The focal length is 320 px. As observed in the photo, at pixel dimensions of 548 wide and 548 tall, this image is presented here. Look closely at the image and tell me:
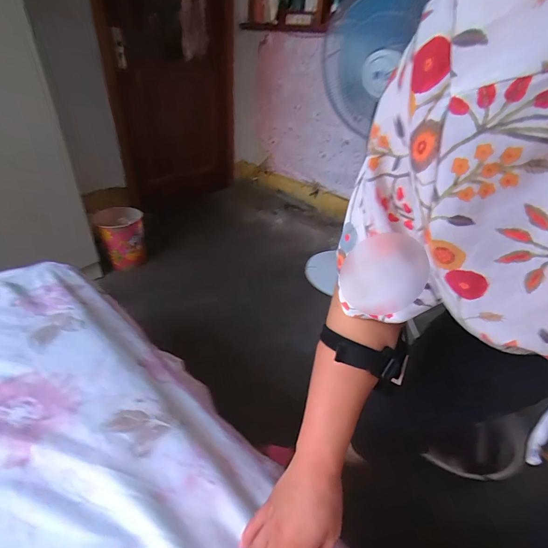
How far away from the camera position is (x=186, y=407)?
0.559 m

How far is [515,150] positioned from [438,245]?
2.44 inches

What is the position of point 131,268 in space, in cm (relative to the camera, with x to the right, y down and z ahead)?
(-80.6, -3.1, 182.3)

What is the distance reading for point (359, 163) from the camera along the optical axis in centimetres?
247.9

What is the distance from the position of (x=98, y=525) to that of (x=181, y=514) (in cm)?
9.5

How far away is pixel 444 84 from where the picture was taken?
6.53 inches

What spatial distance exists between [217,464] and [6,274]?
0.731 metres

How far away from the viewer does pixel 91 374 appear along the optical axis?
0.552 metres

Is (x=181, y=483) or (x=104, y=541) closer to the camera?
(x=104, y=541)

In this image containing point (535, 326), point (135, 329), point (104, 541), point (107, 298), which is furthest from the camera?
point (107, 298)

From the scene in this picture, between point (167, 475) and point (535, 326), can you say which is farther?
point (167, 475)

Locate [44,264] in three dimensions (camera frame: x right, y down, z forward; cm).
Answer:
(-61.6, -2.6, 86.3)

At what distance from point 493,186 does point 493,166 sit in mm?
11

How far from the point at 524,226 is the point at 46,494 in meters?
0.570

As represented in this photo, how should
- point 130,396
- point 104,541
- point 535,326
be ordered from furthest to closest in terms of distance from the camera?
point 130,396
point 104,541
point 535,326

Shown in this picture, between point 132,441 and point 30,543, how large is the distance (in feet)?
0.457

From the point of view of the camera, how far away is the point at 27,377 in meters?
0.536

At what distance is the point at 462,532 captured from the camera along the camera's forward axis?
25.92 inches

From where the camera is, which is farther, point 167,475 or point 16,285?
point 16,285

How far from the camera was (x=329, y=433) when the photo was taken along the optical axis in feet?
1.146

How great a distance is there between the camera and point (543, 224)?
0.172 meters

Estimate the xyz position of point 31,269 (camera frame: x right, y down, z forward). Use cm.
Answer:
(-63.2, -1.2, 83.9)

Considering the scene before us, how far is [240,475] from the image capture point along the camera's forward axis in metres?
0.464
